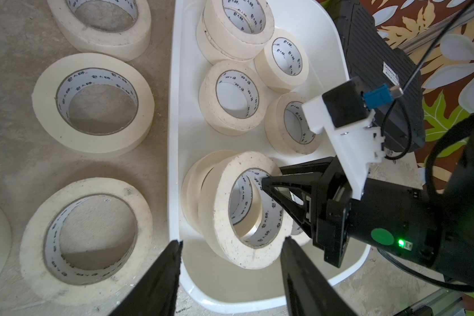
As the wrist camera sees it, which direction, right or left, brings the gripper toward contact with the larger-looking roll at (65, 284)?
Left.
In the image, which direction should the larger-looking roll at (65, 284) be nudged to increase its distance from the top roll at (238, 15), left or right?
Left.
